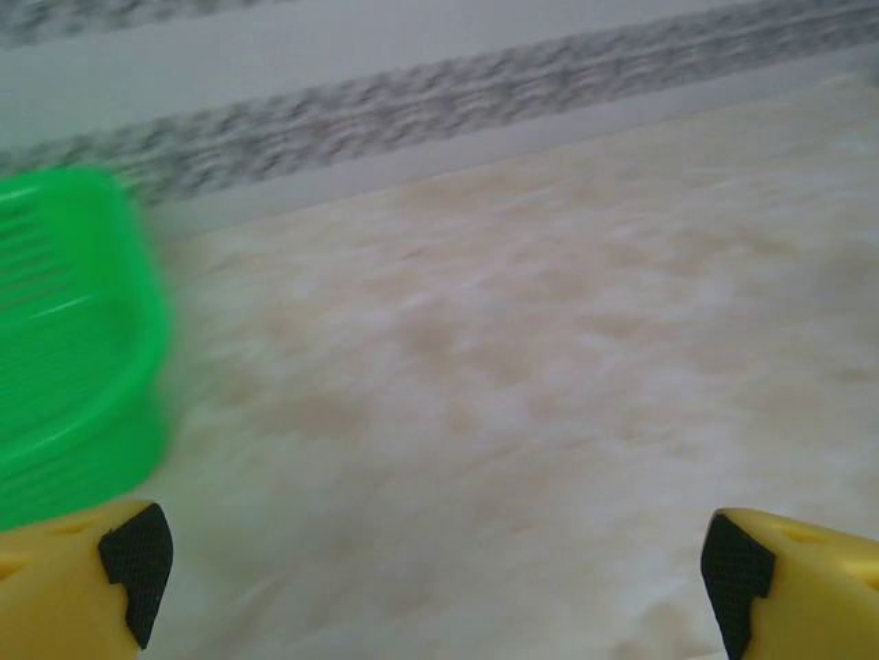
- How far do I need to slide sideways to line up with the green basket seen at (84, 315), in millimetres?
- Left: 264 millimetres.
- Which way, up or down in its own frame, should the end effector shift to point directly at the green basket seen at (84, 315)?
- Down.
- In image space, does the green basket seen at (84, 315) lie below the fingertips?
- No.
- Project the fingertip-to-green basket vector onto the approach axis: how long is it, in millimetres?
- 297 millimetres.
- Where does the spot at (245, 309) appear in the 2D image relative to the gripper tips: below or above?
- Above.
